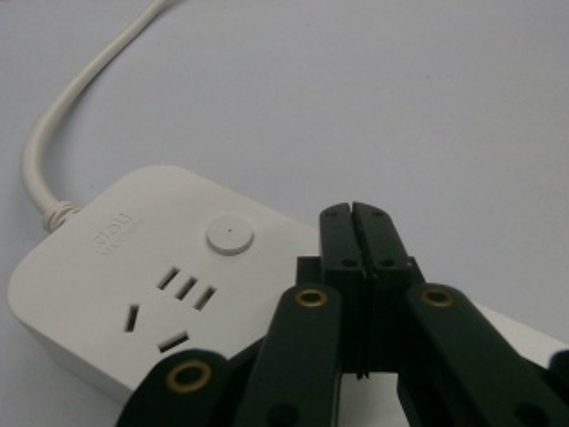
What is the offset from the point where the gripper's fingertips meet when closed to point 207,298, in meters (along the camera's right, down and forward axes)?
(-0.040, 0.017, 0.001)

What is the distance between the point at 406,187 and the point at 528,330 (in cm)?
9.3

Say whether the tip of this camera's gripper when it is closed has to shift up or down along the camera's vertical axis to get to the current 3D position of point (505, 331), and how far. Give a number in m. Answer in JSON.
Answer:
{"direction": "down", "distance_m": 0.027}

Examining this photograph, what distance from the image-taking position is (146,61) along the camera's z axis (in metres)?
0.245

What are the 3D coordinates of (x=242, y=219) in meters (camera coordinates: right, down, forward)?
(-0.013, 0.002, 0.127)

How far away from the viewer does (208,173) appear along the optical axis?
7.30 inches

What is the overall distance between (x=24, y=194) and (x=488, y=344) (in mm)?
184

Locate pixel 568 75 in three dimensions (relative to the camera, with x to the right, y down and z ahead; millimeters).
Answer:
(217, -106, 279)

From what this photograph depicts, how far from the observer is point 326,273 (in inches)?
3.05

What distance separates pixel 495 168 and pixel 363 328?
16.5 centimetres

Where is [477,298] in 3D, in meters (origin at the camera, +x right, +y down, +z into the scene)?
(0.078, 0.034, 0.151)

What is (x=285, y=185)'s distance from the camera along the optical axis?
0.184 metres

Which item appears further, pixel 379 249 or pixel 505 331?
pixel 505 331

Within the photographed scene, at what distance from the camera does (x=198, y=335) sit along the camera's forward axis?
0.104 metres

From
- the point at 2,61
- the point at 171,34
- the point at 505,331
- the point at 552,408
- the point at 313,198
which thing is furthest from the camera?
the point at 171,34

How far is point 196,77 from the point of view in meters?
0.237

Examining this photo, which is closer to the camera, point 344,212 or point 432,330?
point 432,330

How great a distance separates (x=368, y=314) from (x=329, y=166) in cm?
12.6

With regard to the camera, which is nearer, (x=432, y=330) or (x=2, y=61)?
(x=432, y=330)

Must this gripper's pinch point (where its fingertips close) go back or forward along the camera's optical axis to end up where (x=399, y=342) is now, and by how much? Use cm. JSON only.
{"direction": "back", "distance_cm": 3.8}

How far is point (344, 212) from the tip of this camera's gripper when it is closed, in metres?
0.017

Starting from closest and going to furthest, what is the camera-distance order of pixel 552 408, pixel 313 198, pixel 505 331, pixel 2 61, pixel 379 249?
pixel 552 408, pixel 379 249, pixel 505 331, pixel 313 198, pixel 2 61

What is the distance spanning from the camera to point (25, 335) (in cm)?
13.2

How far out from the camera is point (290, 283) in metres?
0.115

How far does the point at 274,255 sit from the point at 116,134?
4.88 inches

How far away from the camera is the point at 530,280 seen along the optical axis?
158 millimetres

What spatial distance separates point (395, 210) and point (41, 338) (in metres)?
0.141
